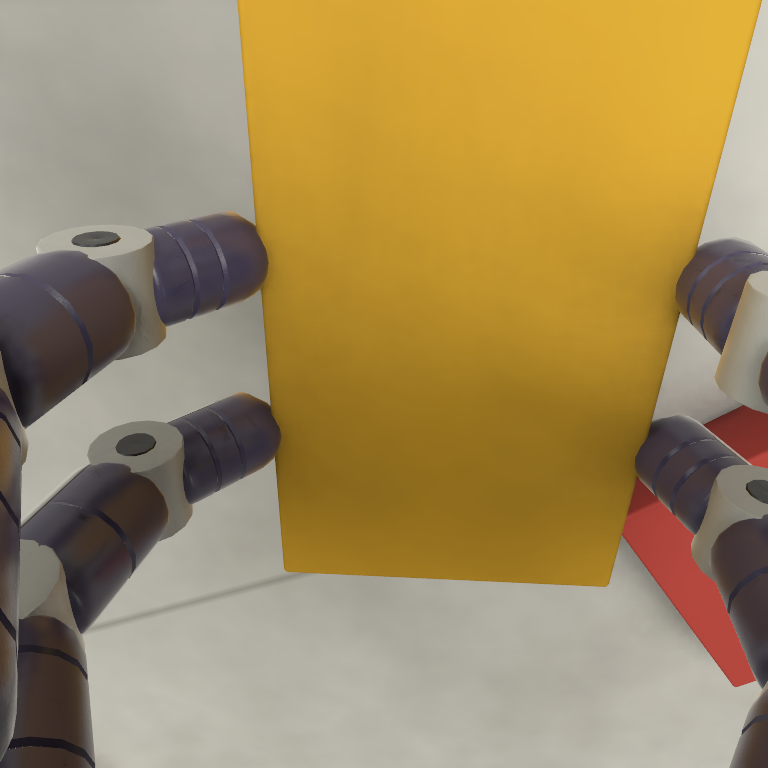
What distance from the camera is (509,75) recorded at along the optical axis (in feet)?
0.516

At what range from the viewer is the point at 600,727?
0.492 meters

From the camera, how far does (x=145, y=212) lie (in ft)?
1.028

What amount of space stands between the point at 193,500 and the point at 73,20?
215mm

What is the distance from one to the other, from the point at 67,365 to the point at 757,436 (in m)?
0.316

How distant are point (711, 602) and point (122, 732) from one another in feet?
1.493

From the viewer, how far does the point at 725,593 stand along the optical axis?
0.540 feet

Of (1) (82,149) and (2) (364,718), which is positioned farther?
(2) (364,718)

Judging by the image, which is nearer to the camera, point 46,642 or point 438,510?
point 46,642

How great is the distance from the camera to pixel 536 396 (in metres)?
0.201

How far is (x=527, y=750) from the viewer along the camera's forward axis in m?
0.511

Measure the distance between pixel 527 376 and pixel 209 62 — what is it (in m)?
0.196

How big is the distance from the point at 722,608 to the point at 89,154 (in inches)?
15.87

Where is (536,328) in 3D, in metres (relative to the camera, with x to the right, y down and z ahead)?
(0.044, -0.016, 0.190)

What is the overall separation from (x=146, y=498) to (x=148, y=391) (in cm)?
20.6

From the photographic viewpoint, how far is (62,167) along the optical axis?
1.001ft

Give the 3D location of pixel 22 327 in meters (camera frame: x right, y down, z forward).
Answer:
(-0.067, -0.010, 0.122)

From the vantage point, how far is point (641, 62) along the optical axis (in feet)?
0.508

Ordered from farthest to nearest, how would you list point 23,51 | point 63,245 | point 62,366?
point 23,51, point 63,245, point 62,366

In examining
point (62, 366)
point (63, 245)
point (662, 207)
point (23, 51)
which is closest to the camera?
point (62, 366)

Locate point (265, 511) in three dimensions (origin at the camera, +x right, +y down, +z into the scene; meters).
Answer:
(-0.073, 0.078, 0.404)

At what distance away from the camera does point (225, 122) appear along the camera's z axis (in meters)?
0.291

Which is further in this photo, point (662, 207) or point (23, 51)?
point (23, 51)
